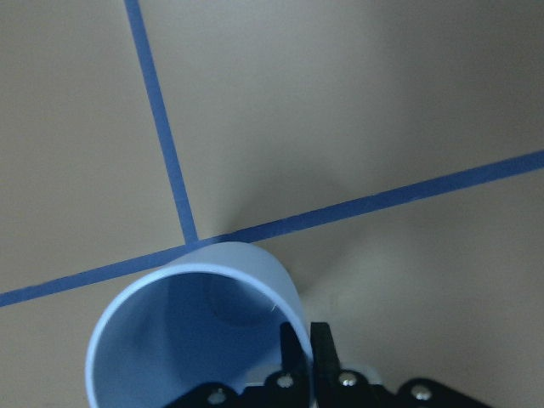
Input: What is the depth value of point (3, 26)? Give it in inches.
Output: 11.2
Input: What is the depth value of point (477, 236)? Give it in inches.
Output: 8.9
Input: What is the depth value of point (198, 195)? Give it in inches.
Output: 10.2
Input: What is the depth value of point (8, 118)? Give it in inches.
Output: 11.3
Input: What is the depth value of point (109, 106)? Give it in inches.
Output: 10.6
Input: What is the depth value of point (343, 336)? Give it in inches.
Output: 9.7
